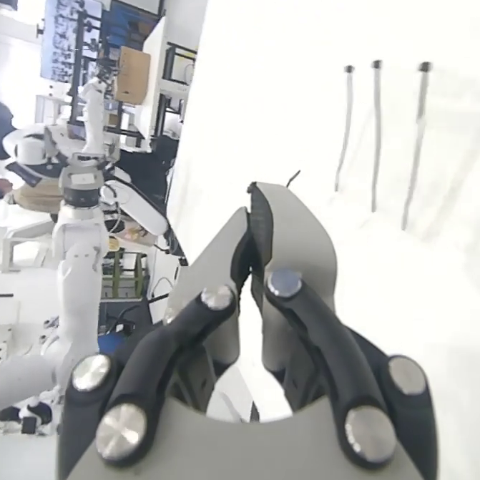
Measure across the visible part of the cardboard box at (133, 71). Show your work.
True span ~ 29.3 cm
Edges: (128, 103), (137, 50)
Span in the image = sqrt((137 - 128)**2 + (103 - 50)**2) = 54 px
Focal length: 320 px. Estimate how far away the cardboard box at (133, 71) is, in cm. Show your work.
Distance = focal length * true span / span in the image = 320 * 29.3 / 54 = 173.6 cm
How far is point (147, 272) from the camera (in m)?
4.722
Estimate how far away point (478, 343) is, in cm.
16.9
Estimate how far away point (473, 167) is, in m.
0.181
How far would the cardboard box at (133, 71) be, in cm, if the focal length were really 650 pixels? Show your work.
Distance = focal length * true span / span in the image = 650 * 29.3 / 54 = 352.7 cm
